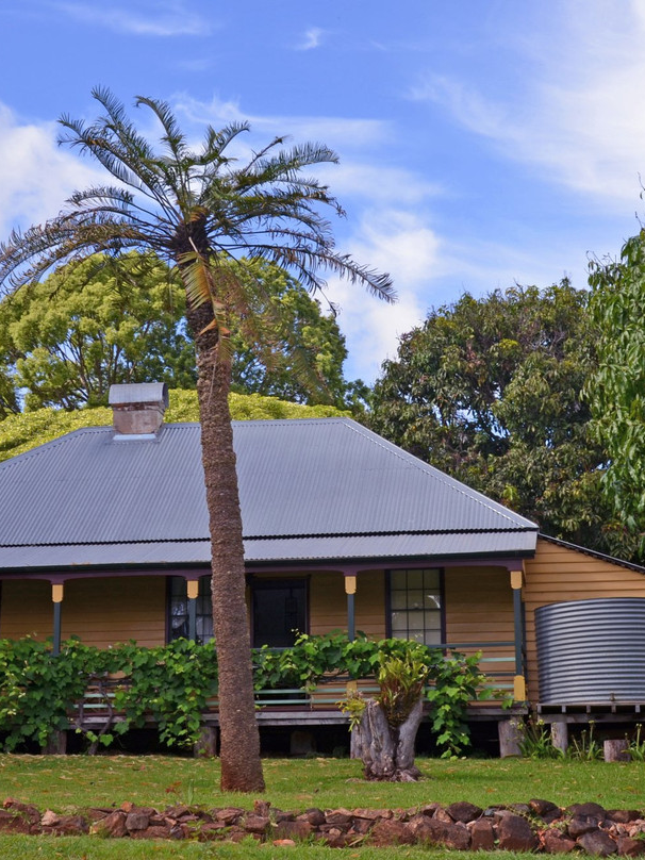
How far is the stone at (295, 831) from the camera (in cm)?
931.2
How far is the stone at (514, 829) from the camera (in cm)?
896.9
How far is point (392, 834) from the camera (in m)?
9.180
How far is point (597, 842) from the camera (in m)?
8.828
